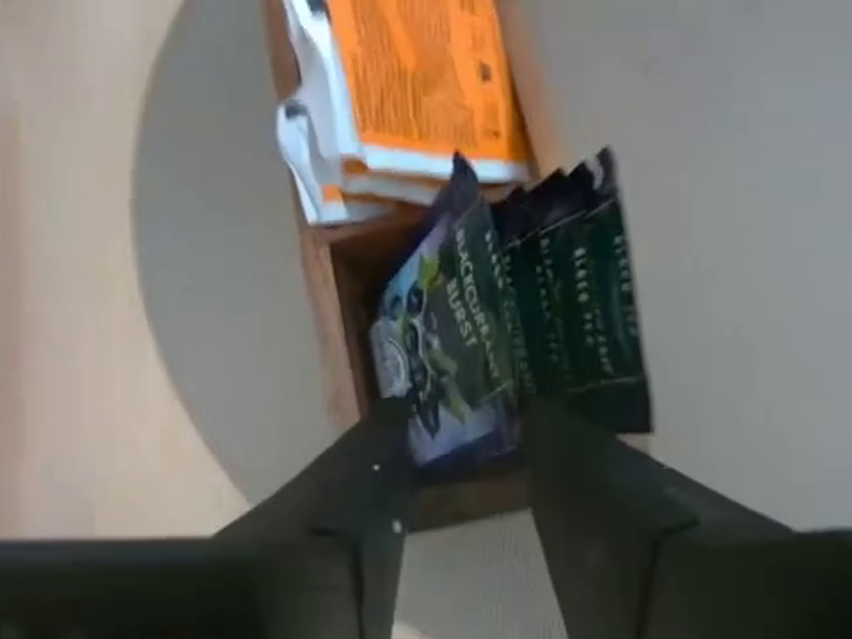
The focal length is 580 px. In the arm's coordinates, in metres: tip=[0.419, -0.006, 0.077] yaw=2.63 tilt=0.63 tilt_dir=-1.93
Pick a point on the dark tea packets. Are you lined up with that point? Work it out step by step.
Dark tea packets: at (494, 311)
Going straight down, the gripper lands at: (474, 427)
Offset right in the image ≈ 0.005 m
Offset up in the image ≈ 0.024 m
Image right, in the arm's axes = (cos(yaw), sin(yaw)) = (cos(2.63), sin(2.63)) = (-0.872, 0.490)
Image up, in the arm's axes = (-sin(yaw), cos(yaw)) = (-0.490, -0.872)
Move = offset right · image right + offset up · image up = 0.005 · (-0.872, 0.490) + 0.024 · (-0.490, -0.872) = (-0.016, -0.018) m
New position = tip + move = (0.419, -0.006) + (-0.016, -0.018) = (0.403, -0.024) m
Distance to move = √((-0.016)² + (-0.018)²) = 0.024 m
Lined up (within 0.02 m)? 0.024 ≥ 0.02, so no
